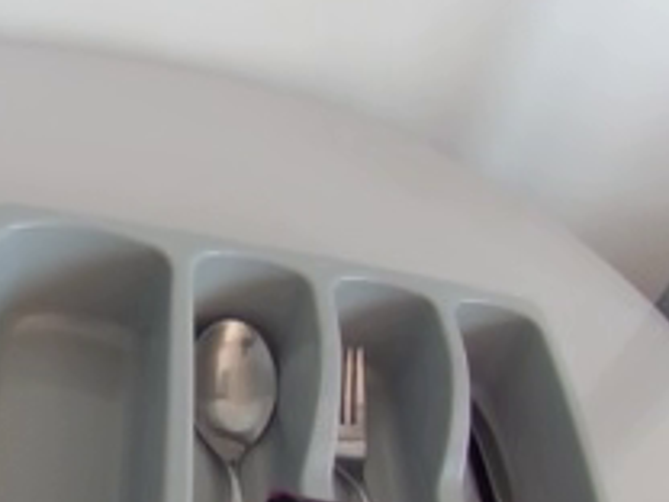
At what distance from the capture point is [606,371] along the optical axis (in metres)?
0.478

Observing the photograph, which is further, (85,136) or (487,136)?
(487,136)

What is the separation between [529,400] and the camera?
36.3 cm

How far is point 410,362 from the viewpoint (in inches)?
14.02

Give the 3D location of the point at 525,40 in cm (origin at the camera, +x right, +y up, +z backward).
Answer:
(18.9, 19.3, -65.5)

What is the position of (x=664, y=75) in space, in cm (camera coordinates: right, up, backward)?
(36.0, 18.3, -70.4)

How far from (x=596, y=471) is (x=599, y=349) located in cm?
19.5

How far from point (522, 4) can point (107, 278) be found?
0.484 metres

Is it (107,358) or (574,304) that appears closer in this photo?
(107,358)

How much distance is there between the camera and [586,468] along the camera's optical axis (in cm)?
31.4

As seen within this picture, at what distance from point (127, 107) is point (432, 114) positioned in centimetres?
30.4

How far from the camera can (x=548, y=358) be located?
36.2 cm

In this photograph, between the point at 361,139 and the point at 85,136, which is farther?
the point at 361,139

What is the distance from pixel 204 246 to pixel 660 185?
0.664 meters

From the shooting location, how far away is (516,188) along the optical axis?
767 millimetres

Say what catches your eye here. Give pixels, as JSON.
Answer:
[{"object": "fork", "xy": [352, 416]}]

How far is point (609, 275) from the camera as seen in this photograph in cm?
58.1

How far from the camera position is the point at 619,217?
0.823 meters
